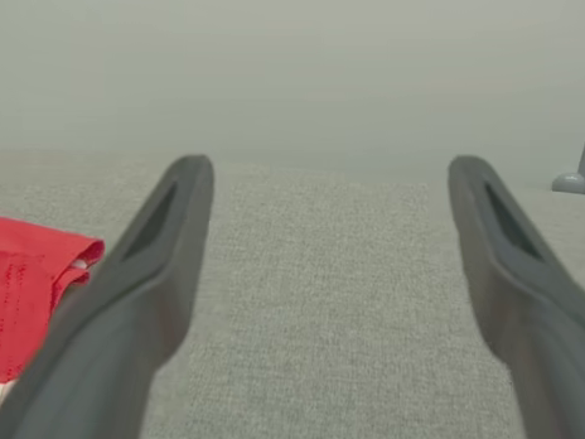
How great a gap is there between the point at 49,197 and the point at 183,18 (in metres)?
0.349

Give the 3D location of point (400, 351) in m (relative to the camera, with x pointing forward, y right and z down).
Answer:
(0.286, 0.049, 0.059)

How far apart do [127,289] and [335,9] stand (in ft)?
2.042

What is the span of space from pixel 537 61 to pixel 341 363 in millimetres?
500

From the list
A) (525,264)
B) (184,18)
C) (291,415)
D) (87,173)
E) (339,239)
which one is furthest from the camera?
(184,18)

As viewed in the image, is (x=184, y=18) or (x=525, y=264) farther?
(x=184, y=18)

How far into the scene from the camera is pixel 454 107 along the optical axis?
0.690m

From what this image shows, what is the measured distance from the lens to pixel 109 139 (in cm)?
78.5

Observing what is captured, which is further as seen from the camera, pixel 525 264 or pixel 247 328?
pixel 247 328

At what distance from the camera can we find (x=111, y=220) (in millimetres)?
384

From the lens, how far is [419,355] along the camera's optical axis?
0.283m

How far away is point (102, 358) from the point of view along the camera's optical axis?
0.073 meters

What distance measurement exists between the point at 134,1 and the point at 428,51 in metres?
0.335

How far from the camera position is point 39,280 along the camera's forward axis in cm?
29.5

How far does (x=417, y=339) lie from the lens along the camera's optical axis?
29.2 centimetres

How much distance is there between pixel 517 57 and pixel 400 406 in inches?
19.84

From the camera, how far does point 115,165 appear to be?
45.8 centimetres

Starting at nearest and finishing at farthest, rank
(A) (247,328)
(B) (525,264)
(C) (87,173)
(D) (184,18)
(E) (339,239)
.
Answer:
(B) (525,264)
(A) (247,328)
(E) (339,239)
(C) (87,173)
(D) (184,18)

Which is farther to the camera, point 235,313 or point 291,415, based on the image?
point 235,313

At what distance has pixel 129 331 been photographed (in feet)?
0.251

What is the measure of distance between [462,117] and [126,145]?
414mm

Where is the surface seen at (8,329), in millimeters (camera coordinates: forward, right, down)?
(278, -119, 46)

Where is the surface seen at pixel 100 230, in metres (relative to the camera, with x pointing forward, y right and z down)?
(0.373, -0.110, 0.005)
